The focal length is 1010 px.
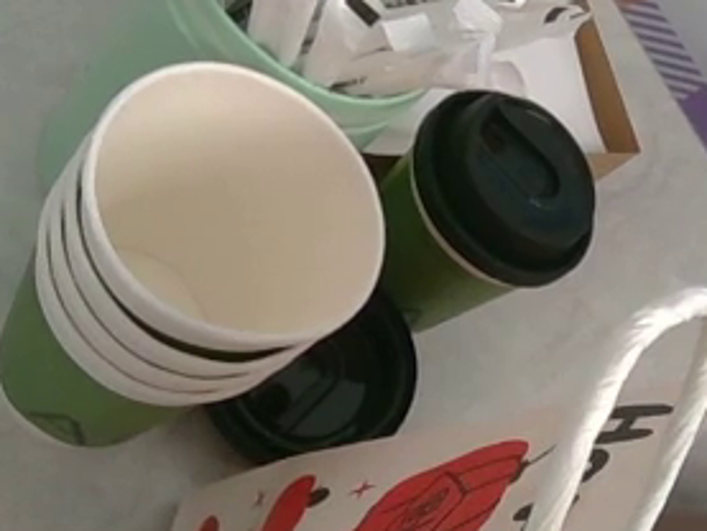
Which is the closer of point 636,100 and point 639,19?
point 636,100

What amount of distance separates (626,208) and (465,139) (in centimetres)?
26.5

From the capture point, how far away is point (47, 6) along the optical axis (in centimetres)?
47.2

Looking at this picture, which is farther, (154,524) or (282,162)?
(154,524)

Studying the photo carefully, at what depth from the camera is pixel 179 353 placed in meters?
0.280

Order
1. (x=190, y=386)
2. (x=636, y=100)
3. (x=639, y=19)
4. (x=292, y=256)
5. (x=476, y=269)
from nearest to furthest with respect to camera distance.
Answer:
1. (x=190, y=386)
2. (x=292, y=256)
3. (x=476, y=269)
4. (x=636, y=100)
5. (x=639, y=19)

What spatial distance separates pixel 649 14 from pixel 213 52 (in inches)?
21.75

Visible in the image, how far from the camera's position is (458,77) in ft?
0.955

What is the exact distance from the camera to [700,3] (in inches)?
29.26

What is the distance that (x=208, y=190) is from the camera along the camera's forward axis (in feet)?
1.099

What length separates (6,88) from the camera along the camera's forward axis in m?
0.446

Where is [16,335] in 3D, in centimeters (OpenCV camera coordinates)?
(-11.2, 2.4, 36.1)

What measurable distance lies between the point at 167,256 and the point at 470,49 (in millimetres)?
151

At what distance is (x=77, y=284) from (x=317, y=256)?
0.071 metres

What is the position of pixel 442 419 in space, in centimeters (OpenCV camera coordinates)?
(4.4, 7.5, 48.9)

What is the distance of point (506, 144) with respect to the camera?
1.342 ft

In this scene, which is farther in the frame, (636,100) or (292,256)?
(636,100)

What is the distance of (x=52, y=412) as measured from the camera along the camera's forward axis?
1.185 ft

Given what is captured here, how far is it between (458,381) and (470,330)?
0.031 m

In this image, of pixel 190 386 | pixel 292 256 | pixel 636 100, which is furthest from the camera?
pixel 636 100

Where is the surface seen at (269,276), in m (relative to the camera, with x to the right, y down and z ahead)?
(-0.027, 0.004, 0.342)

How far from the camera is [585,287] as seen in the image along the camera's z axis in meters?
0.576

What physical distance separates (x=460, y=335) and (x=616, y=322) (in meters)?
0.117
